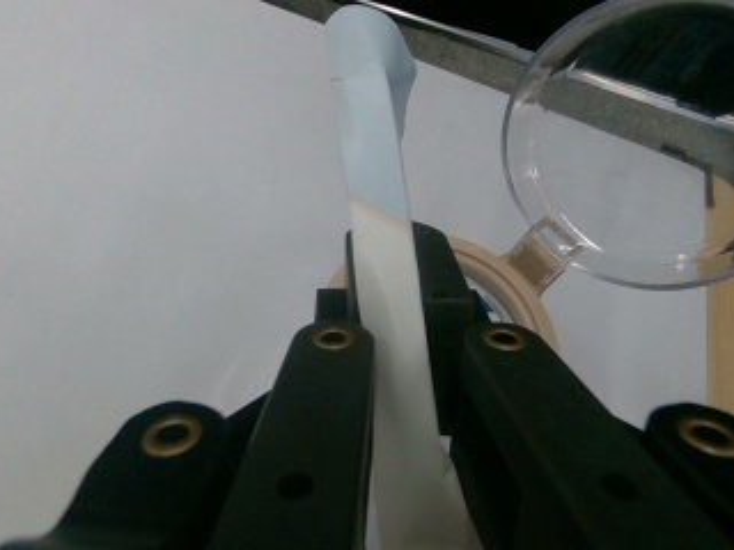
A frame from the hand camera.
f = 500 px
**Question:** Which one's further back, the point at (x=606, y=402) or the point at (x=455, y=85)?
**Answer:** the point at (x=455, y=85)

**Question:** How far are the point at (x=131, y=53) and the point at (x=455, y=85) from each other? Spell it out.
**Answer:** two hundred twenty millimetres

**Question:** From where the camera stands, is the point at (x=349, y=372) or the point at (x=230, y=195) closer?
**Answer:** the point at (x=349, y=372)

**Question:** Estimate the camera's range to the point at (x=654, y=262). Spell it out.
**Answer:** one hundred forty-nine millimetres

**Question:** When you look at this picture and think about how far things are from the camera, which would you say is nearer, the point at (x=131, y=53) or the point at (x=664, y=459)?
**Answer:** the point at (x=664, y=459)

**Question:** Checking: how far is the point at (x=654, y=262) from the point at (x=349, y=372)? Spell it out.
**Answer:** one hundred nineteen millimetres

